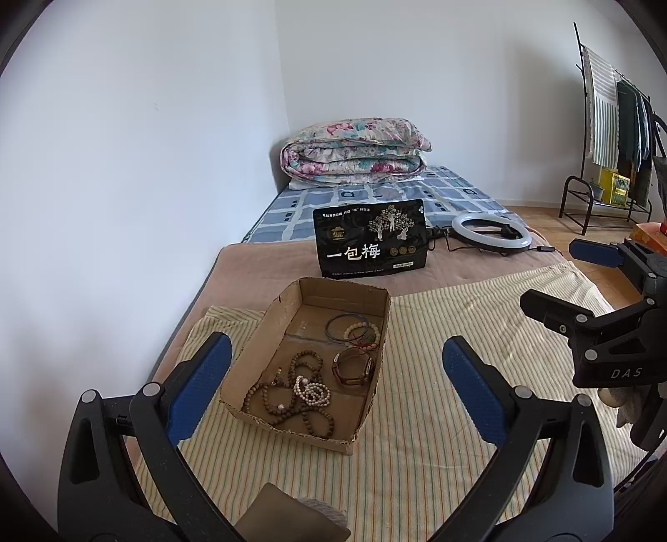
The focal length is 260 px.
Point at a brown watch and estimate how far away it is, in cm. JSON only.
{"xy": [348, 354], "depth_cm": 36.1}
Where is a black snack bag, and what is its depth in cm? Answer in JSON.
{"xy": [364, 239], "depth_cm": 53.2}
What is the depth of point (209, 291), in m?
0.540
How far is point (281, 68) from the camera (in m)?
1.288
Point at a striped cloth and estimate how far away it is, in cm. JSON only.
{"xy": [420, 454], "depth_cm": 22.8}
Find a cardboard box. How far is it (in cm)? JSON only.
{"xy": [290, 328], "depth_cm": 42.0}
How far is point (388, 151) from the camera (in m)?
1.147
